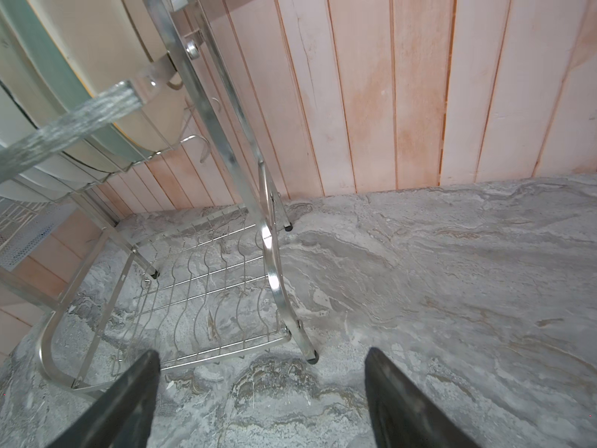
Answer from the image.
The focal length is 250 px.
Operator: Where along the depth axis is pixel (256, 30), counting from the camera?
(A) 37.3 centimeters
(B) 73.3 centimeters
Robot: A
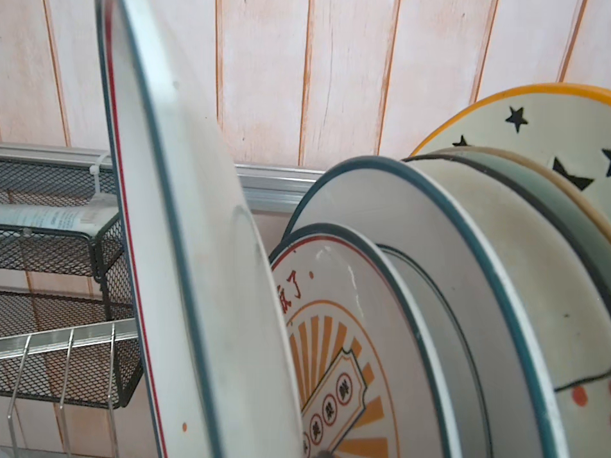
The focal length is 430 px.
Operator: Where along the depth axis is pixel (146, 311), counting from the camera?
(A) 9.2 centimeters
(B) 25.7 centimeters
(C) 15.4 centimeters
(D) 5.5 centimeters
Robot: C
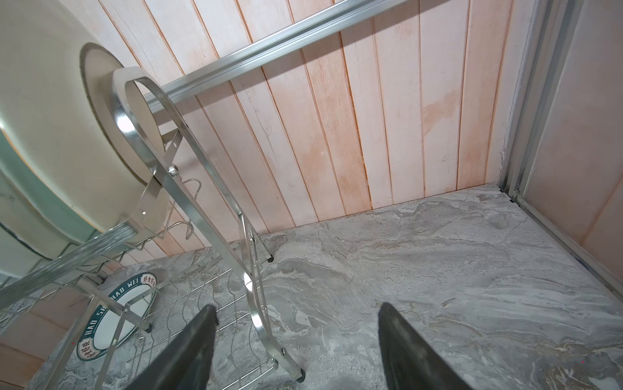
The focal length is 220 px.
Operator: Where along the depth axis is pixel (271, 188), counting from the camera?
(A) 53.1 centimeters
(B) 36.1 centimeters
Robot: A
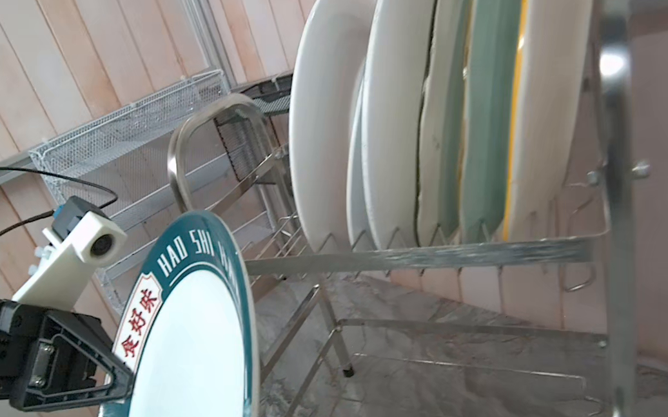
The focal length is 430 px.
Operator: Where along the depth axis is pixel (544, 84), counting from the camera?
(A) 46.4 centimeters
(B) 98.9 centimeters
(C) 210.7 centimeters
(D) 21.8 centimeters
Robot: D
